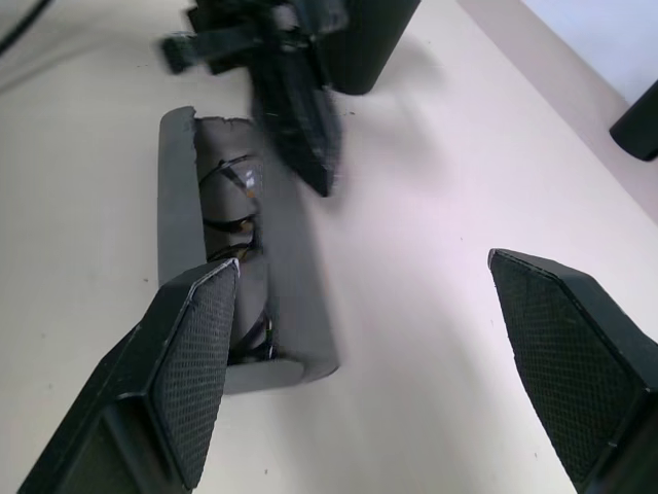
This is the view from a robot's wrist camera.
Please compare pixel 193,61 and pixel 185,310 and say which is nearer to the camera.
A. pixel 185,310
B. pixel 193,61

A. pixel 185,310

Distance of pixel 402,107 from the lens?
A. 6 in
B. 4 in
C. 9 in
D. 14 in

D. 14 in

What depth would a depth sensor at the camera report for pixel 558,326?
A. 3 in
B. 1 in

A. 3 in

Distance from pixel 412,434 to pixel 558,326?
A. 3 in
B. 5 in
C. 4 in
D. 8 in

B. 5 in

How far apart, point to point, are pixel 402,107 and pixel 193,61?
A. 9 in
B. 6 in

A. 9 in

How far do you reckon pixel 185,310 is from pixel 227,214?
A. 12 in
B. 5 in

B. 5 in

